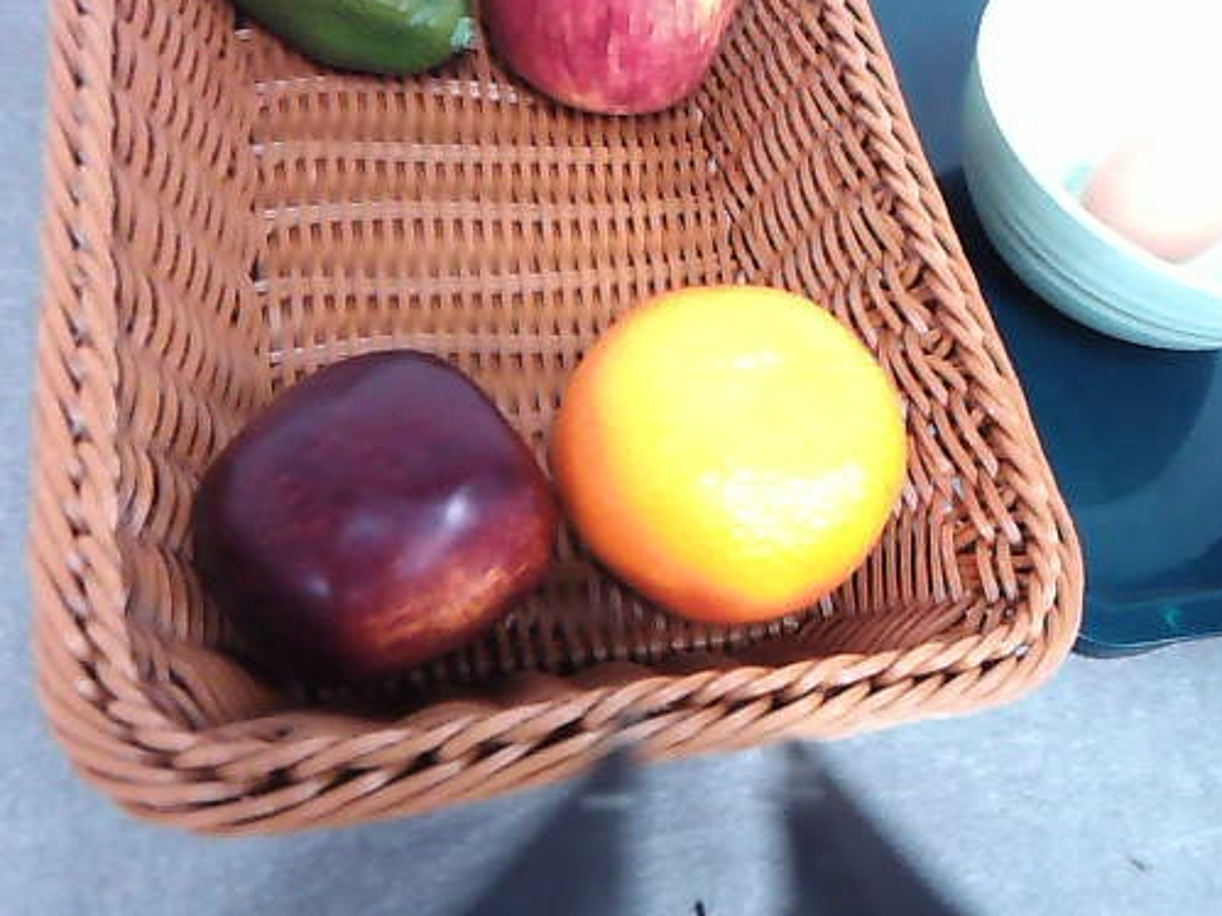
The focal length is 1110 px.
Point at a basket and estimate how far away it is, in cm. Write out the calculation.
Pixel: (148, 405)
Edge pixels: (40, 375), (1015, 375)
Size in pixels = 1015 − 40 = 975 px
Real size ≈ 19.7 cm
Depth = focal length × real size ÷ size in pixels = 1110 × 19.7 ÷ 975 = 22.4 cm
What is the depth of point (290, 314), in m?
0.280
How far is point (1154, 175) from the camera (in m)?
0.371
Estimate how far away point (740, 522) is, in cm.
21.9
